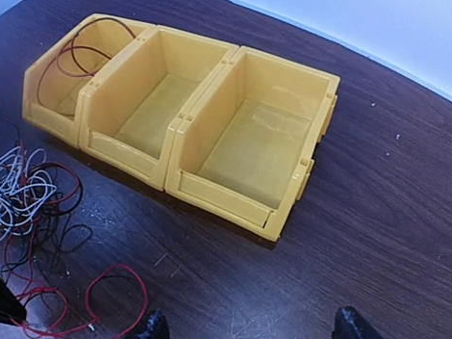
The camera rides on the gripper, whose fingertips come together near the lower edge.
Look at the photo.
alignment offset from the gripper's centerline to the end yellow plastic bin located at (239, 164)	1 cm left, 7 cm down
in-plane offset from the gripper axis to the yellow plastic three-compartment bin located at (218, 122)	3 cm left, 3 cm down
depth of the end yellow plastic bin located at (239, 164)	36 cm
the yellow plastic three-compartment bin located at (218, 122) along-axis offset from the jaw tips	28 cm
